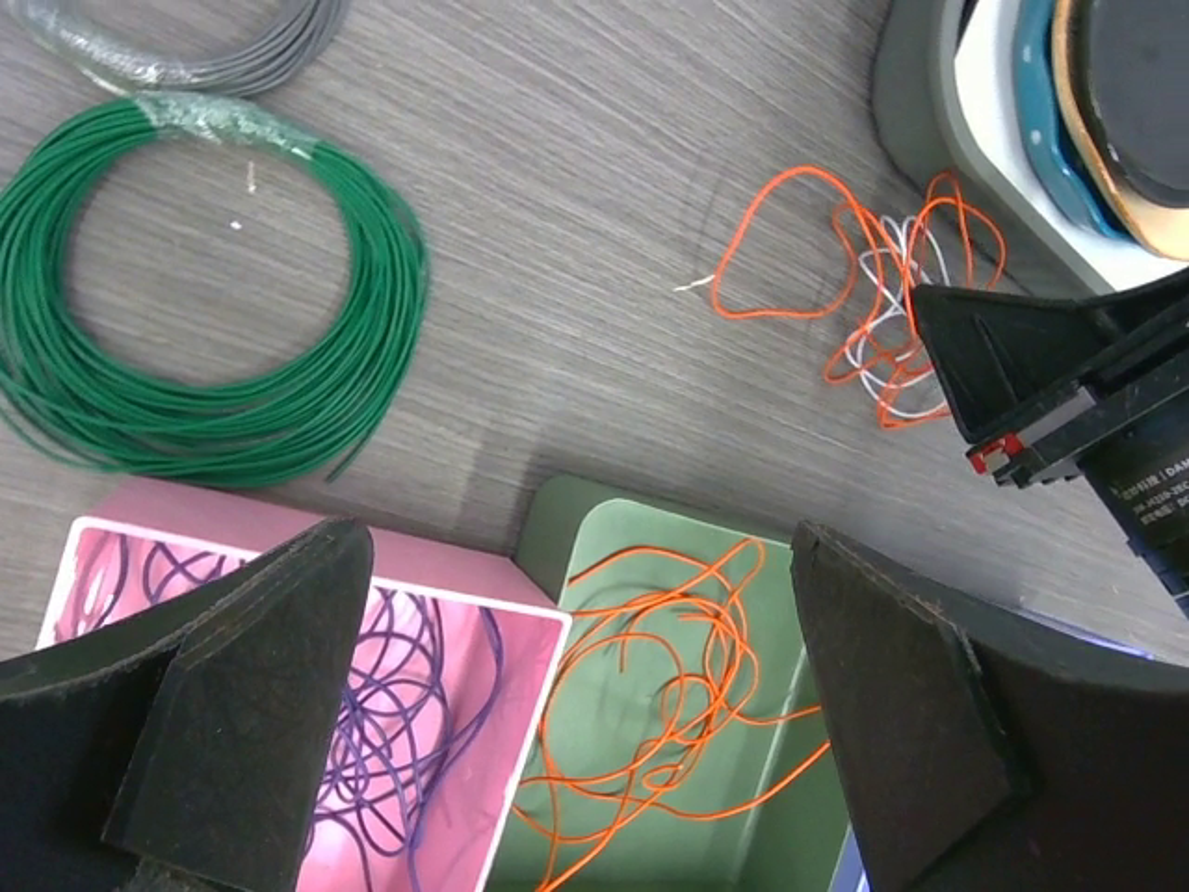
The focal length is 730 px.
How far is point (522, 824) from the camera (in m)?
0.337
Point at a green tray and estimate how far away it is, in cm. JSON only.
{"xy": [783, 846], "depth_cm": 37.4}
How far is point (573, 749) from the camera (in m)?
0.343
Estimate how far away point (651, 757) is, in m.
0.361
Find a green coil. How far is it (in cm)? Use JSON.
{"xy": [97, 413], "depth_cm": 24.2}
